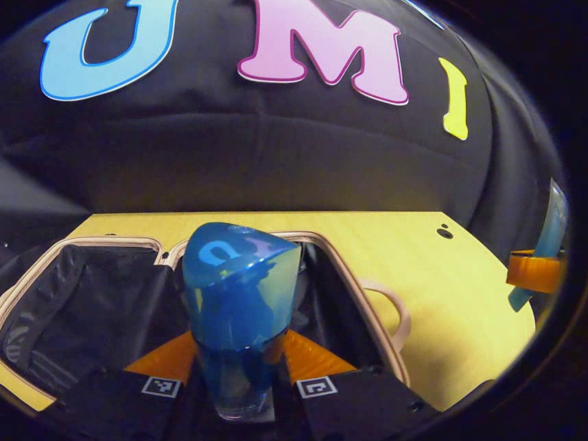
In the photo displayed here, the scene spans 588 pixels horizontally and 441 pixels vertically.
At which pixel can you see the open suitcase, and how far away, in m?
(77,311), 0.152 m

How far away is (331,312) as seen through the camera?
253mm

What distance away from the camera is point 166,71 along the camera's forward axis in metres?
0.241

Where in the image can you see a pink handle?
[403,322]

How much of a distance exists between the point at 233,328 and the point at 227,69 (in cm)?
39.4

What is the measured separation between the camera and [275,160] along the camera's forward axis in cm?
43.8

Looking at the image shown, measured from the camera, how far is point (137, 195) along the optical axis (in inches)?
16.83

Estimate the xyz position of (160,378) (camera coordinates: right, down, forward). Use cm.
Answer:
(-4.8, 7.2, 5.3)

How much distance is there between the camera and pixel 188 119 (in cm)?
32.4

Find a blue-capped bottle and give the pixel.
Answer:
[239,297]

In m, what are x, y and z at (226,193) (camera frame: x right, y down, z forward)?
(-0.151, -0.070, 0.482)

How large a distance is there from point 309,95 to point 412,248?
43.1 centimetres

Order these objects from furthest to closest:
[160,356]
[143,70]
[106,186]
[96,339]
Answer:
[106,186] → [143,70] → [96,339] → [160,356]

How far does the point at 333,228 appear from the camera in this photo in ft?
1.716

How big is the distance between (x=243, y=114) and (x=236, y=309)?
37.8cm

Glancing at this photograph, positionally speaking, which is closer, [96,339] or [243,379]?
[243,379]

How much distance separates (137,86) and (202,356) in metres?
0.431

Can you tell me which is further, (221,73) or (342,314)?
(221,73)

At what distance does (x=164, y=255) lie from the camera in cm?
25.6

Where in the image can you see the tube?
(550, 228)

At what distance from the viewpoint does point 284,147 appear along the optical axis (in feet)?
1.372
